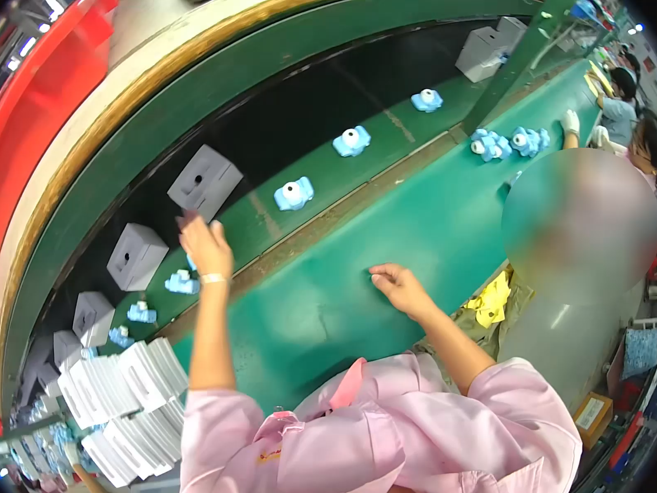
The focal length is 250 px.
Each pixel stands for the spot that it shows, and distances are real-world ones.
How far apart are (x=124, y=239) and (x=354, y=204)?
56.4 cm

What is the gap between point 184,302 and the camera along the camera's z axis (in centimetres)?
55.0

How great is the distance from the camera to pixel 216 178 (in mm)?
498

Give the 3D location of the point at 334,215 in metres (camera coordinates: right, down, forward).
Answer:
(0.013, -0.068, 0.554)

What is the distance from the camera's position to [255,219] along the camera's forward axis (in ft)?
1.86

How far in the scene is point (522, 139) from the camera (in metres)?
0.51

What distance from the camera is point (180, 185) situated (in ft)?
1.59

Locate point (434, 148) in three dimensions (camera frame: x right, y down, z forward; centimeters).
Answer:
(26.8, -24.7, 56.8)

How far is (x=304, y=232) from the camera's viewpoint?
21.80 inches

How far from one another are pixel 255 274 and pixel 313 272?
0.423ft

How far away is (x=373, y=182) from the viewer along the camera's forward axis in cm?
56.6

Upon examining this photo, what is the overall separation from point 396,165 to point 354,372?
1.511 ft

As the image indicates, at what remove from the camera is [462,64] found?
59.0cm

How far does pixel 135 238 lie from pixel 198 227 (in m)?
0.24

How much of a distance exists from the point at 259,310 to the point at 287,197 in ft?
0.83

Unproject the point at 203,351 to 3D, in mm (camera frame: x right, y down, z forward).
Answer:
(-193, 163, 334)

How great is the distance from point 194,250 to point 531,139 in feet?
2.91

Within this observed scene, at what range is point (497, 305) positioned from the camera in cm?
74.6
